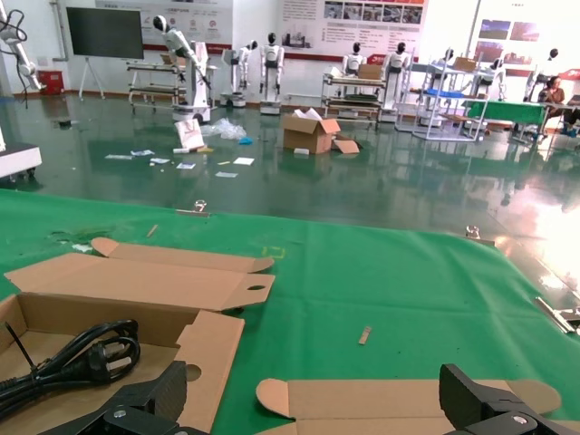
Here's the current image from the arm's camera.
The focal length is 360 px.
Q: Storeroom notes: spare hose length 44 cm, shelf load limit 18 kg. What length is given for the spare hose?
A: 44 cm
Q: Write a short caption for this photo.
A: Cardboard boxes lie on a green-covered table in a large room with white robots standing along the far side.
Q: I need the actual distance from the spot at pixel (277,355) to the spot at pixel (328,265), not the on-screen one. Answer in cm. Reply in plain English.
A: Straight line: 22 centimeters.
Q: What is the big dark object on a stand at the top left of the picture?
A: A large screen
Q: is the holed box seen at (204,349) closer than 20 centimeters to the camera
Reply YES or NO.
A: NO
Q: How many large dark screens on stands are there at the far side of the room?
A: There is one.
